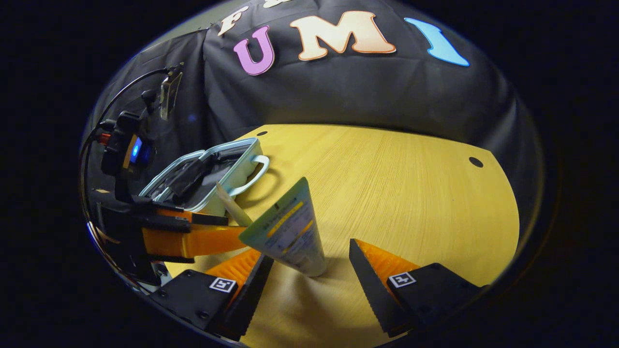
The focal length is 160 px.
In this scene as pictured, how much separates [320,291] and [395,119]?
2.038 feet

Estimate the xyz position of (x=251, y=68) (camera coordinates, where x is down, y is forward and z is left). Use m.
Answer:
(-0.640, 0.574, 0.297)

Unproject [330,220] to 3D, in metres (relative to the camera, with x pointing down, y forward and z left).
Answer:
(0.087, 0.276, -0.040)

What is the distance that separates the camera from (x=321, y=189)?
13.59 inches

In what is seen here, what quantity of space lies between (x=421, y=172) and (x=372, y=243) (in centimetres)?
24.0

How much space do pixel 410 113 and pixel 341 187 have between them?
0.43 metres

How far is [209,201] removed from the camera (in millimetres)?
259

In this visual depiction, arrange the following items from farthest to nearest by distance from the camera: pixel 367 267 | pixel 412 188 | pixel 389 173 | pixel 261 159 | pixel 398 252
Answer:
pixel 261 159 → pixel 389 173 → pixel 412 188 → pixel 398 252 → pixel 367 267

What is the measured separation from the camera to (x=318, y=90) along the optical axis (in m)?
0.55

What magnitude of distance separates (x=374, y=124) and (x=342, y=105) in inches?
6.05

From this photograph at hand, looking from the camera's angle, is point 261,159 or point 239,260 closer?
point 239,260

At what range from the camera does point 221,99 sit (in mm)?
806

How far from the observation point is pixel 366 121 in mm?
554

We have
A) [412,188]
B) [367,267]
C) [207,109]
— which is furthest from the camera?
[207,109]

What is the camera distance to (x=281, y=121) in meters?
0.74

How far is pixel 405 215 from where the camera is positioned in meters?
0.24

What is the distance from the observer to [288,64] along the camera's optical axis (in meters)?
0.50

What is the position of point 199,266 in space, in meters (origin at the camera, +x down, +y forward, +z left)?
(0.207, 0.215, 0.227)

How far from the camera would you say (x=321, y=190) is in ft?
1.13

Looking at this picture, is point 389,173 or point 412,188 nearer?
point 412,188

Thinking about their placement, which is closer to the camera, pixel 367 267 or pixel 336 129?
pixel 367 267

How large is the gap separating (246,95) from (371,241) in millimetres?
927

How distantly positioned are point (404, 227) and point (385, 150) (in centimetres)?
28.5
